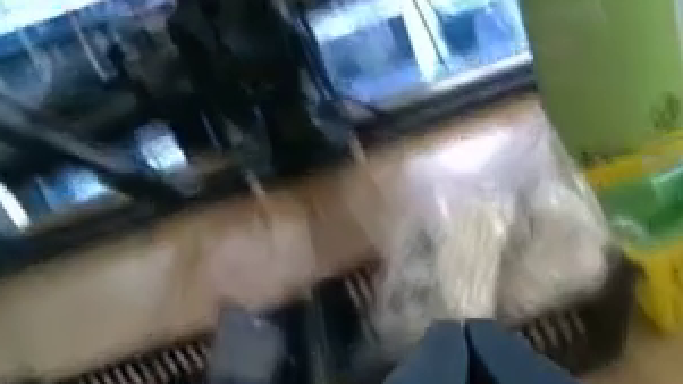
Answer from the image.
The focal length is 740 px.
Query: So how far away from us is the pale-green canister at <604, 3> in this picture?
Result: 43.6 cm
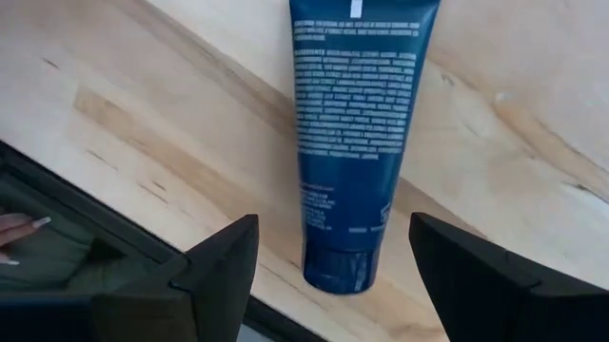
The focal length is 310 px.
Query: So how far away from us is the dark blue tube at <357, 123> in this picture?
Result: 9.7 cm
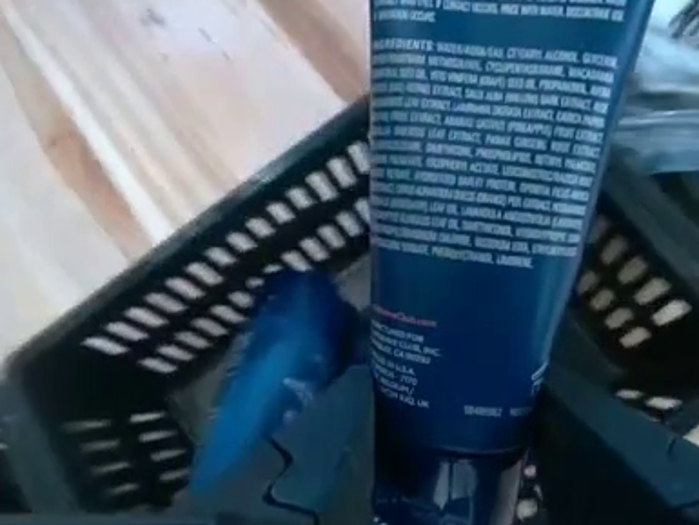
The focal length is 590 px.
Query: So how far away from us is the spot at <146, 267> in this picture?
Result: 16.2 cm
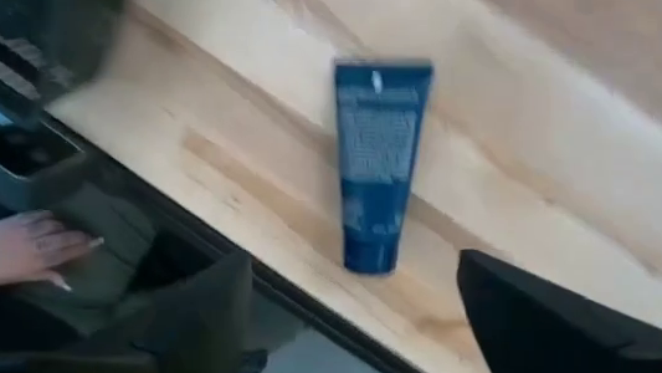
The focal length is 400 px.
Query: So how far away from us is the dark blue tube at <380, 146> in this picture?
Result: 19.2 cm
